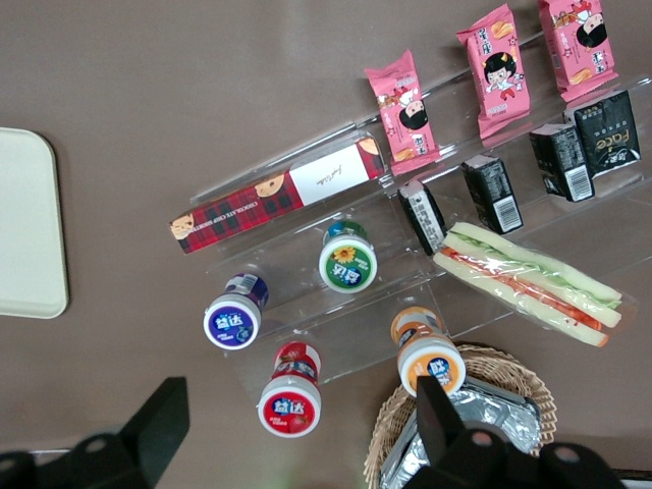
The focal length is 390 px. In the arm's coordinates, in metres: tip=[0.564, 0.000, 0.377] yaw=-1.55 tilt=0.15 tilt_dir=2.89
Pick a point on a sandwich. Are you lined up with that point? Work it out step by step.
Sandwich: at (533, 282)
Where the gripper would land: (330, 235)
Offset right in the image ~ 0.168 m
Offset up in the image ~ -0.027 m
Image right, in the arm's axes = (cos(yaw), sin(yaw)) = (cos(-1.55), sin(-1.55)) = (0.021, -1.000)
Image up, in the arm's axes = (-sin(yaw), cos(yaw)) = (1.000, 0.021)
Move = offset right * image right + offset up * image up = 0.168 * (0.021, -1.000) + (-0.027) * (1.000, 0.021) = (-0.023, -0.169) m
Target = tip + move = (0.564, 0.000) + (-0.023, -0.169) = (0.541, -0.169) m
Length of the move = sqrt((-0.023)**2 + (-0.169)**2) = 0.171 m
Lined up (within 0.02 m)? 0.171 >= 0.02, so no
